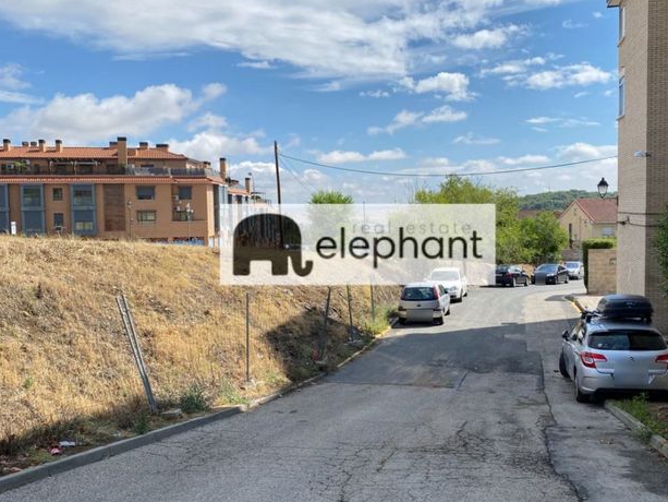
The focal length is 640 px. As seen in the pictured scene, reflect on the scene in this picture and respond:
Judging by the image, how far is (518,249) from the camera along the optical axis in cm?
5409

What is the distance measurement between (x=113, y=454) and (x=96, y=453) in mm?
284

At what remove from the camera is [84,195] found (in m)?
63.8

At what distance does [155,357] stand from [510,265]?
125ft

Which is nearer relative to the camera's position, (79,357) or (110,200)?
(79,357)

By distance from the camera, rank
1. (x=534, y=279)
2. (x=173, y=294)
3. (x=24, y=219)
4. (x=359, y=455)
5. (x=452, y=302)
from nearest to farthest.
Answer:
(x=359, y=455), (x=173, y=294), (x=452, y=302), (x=534, y=279), (x=24, y=219)

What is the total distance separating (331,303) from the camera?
22.2 meters

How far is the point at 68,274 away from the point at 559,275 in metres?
38.7

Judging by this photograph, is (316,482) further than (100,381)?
No

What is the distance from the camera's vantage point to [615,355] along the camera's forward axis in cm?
1084

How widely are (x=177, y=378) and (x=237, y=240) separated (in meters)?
16.6

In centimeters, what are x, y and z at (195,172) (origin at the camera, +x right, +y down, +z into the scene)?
(-1422, -802, 6599)

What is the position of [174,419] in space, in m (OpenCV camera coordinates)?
(-2.26, 2.40, 9.16)

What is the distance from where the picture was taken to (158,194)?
63620mm

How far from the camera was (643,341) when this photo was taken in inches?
427

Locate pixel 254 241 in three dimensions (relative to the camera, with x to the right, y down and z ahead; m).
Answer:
(-3.81, -0.44, 30.70)

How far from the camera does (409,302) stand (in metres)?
24.2

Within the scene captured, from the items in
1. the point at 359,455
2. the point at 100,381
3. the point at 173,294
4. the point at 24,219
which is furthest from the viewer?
the point at 24,219

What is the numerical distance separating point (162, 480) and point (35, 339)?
5255 millimetres

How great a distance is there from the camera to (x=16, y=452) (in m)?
6.86

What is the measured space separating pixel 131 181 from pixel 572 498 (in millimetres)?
62482

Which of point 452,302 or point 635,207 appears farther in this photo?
point 452,302

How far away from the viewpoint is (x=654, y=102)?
1656 centimetres
